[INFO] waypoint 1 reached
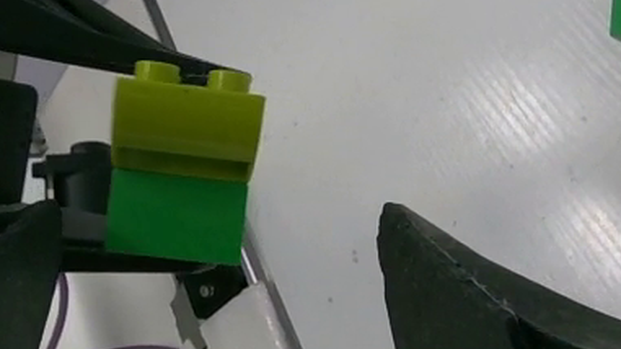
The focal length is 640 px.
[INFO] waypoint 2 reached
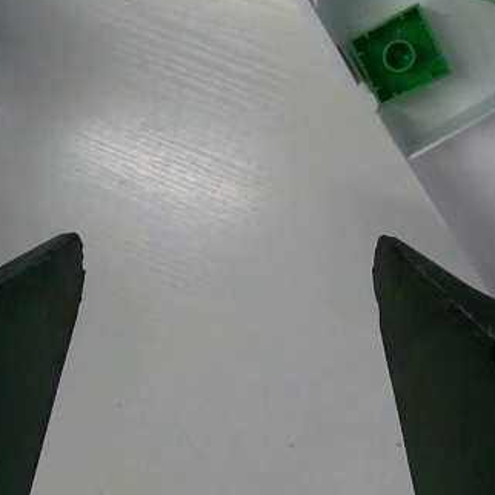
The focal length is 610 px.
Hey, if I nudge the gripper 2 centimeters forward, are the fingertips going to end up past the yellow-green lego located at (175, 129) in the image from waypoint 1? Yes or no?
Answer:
yes
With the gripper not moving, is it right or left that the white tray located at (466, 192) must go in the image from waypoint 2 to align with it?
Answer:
left
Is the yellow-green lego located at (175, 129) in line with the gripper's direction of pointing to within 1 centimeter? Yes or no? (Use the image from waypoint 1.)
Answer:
no
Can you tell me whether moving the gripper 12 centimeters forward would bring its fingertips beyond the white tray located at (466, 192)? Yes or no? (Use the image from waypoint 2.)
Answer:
yes
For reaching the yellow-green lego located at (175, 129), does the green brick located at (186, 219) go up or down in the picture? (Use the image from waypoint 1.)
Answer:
up
